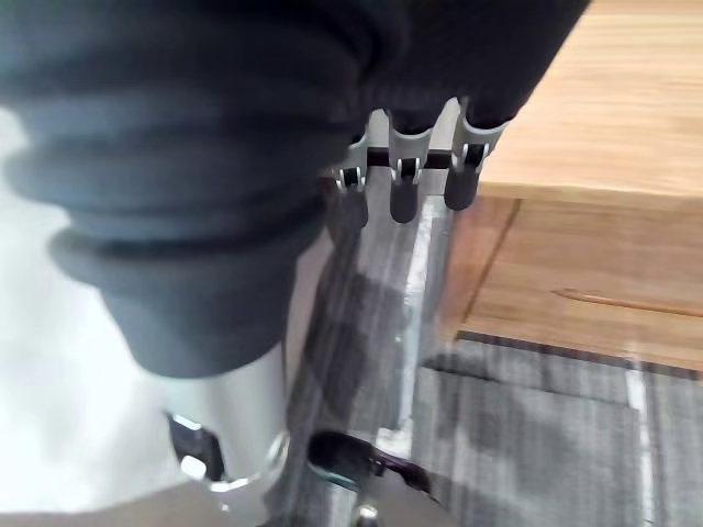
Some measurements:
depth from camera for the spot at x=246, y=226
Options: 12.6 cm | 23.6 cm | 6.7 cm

6.7 cm

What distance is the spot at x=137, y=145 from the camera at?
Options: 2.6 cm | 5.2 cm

5.2 cm

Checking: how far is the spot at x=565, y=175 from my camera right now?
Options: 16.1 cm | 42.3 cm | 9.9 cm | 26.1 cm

26.1 cm

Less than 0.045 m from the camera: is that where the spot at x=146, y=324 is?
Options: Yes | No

No

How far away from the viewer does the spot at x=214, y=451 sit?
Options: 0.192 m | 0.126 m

0.126 m

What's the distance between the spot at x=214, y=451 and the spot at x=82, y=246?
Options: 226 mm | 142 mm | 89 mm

89 mm

